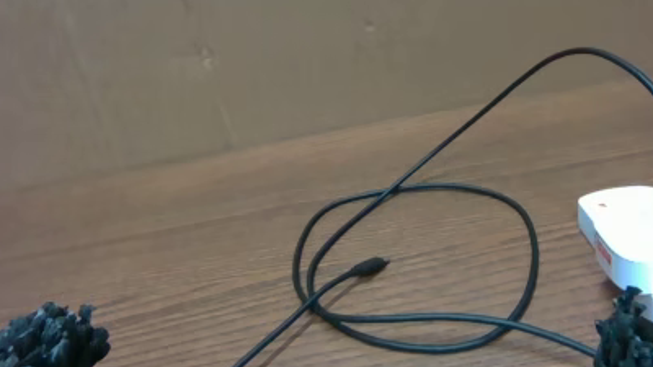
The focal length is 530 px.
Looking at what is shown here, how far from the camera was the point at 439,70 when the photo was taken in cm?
59.4

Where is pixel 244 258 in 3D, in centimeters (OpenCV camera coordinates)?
(-6.8, 6.1, 44.9)

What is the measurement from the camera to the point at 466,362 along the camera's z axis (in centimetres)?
30.7

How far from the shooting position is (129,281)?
458 millimetres

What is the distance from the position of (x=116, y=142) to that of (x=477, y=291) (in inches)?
19.24

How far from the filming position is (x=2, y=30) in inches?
23.60

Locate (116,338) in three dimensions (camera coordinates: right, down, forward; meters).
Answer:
(-0.152, 0.112, 0.400)

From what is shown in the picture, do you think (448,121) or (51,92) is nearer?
(448,121)

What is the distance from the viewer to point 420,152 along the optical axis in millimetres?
535

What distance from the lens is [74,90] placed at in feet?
2.071

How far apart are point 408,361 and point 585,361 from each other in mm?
96

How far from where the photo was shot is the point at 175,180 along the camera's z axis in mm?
613

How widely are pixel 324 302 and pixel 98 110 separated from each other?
0.416 m

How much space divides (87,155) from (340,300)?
44.4 centimetres

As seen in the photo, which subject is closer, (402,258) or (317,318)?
(317,318)

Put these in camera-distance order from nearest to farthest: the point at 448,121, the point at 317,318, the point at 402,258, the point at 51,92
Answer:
the point at 317,318 → the point at 402,258 → the point at 448,121 → the point at 51,92

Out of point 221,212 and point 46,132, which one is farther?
point 46,132

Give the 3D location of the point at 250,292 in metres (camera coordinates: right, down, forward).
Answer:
(-0.056, 0.081, 0.407)

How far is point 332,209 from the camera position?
18.95 inches

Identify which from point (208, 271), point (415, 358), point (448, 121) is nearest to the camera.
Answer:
point (415, 358)

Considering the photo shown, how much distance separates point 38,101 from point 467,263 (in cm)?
54.1

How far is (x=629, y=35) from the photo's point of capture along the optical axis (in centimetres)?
56.3

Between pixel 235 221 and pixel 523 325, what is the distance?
0.281 metres
